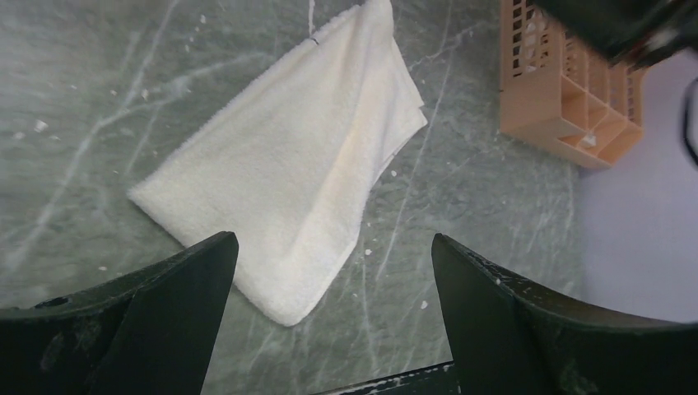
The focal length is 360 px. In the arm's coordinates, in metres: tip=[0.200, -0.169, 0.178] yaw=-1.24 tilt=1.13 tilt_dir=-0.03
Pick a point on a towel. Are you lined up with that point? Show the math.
Towel: at (267, 178)
Going straight down, the gripper lands at: (215, 240)
Offset right in the image ≈ 0.037 m
Offset up in the image ≈ 0.053 m
Image right, in the arm's axes = (cos(yaw), sin(yaw)) = (cos(-1.24), sin(-1.24)) = (0.325, -0.946)
Image up, in the arm's axes = (-sin(yaw), cos(yaw)) = (0.946, 0.325)
Move = offset right · image right + offset up · image up = 0.037 · (0.325, -0.946) + 0.053 · (0.946, 0.325) = (0.062, -0.018) m
Target = tip + move = (0.200, -0.169) + (0.062, -0.018) = (0.262, -0.187) m
Length of the move = √(0.062² + (-0.018)²) = 0.065 m
Lined up (within 0.02 m)? 0.065 ≥ 0.02, so no
